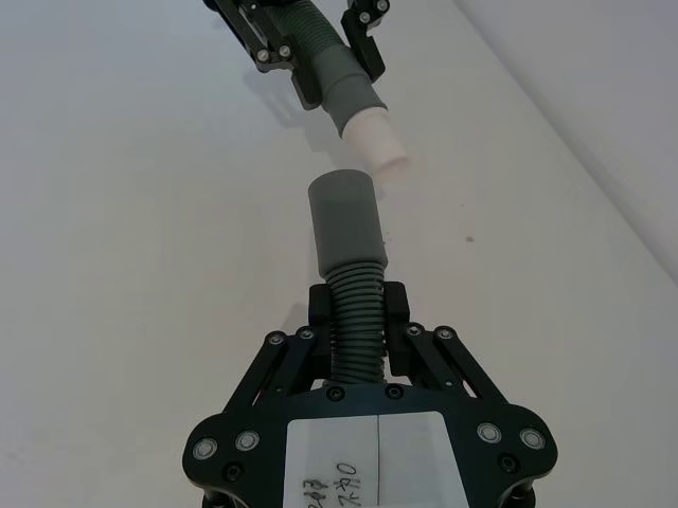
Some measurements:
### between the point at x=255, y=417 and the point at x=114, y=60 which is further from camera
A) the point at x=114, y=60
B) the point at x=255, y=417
A

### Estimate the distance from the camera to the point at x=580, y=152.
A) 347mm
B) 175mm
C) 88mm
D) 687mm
A

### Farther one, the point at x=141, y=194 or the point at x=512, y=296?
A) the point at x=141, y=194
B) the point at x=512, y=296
B

